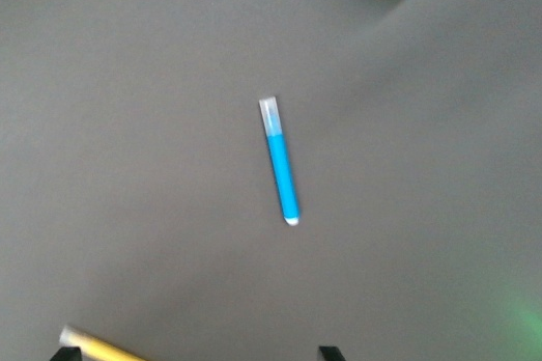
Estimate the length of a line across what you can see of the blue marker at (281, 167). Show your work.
Real size ≈ 13.5 cm
Endpoints: (267, 99), (294, 225)
Size in pixels = √((294 − 267)² + (225 − 99)²) = 129 px
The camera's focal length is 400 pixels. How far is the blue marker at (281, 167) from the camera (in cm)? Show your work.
Depth = focal length × real size / size in pixels = 400 × 13.5 / 129 = 41.9 cm
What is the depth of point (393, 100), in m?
0.394
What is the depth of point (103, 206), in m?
0.414
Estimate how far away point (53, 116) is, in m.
0.374
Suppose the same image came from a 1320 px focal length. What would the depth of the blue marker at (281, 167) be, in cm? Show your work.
Depth = focal length × real size / size in pixels = 1320 × 13.5 / 129 = 138.1 cm
